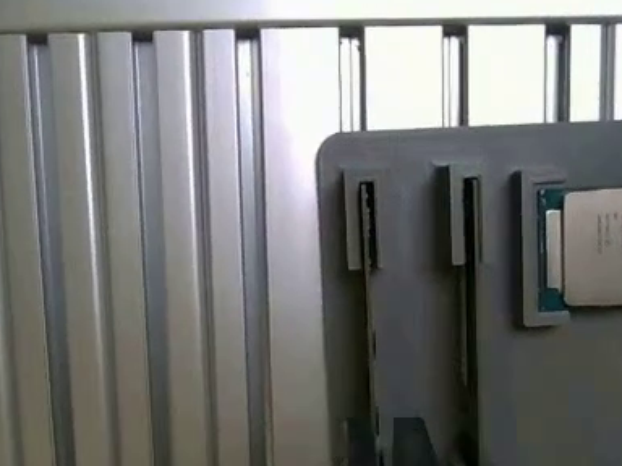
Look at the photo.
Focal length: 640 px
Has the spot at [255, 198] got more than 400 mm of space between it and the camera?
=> No
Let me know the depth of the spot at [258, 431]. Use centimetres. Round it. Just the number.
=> 25
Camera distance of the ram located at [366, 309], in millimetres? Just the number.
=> 229
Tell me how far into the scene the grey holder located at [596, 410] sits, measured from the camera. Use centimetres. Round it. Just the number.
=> 24
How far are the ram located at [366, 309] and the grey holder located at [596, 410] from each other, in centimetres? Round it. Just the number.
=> 10
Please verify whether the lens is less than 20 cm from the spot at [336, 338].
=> No
